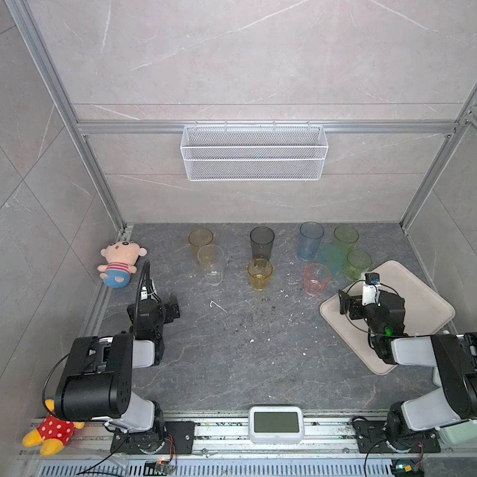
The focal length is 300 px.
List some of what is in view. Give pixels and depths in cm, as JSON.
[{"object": "clear transparent glass", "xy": [210, 256], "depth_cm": 102.8}, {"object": "blue glass", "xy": [311, 233], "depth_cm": 102.3}, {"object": "dark grey smoked glass", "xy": [261, 238], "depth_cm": 100.2}, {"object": "tall green glass", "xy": [348, 238], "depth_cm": 100.3}, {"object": "teal glass", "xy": [332, 255], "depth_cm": 104.8}, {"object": "pink glass", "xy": [316, 277], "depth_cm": 106.1}]
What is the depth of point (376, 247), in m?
1.165
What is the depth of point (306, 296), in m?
1.018
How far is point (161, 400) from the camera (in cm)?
80.9
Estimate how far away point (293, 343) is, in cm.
91.3
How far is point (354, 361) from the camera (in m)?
0.877
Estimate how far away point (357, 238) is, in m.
1.004
